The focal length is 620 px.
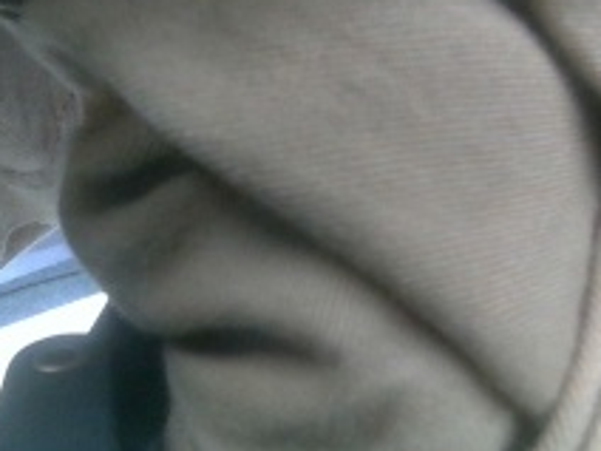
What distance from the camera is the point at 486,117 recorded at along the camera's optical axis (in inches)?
2.15

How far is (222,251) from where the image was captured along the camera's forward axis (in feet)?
0.20

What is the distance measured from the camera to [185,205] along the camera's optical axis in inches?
2.48

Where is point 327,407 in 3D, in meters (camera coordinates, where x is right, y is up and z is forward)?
(0.003, -0.017, 0.059)

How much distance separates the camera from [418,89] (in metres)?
0.05

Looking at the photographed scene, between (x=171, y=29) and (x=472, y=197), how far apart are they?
0.03m

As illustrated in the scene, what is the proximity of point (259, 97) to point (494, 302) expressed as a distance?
2.8 cm

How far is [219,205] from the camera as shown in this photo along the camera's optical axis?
0.202 feet

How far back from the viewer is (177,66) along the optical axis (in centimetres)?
5.7

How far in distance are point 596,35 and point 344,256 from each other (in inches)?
1.18

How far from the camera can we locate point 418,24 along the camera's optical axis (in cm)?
5.4

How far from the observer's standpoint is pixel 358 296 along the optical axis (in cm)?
5.8

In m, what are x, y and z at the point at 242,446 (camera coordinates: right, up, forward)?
(-0.006, -0.022, 0.063)

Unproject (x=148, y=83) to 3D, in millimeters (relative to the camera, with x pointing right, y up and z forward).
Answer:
(-14, 13, 57)

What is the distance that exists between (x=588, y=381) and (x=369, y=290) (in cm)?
2.2

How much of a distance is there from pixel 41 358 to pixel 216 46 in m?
0.04

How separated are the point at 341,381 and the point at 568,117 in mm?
32

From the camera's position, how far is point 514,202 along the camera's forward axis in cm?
5.6
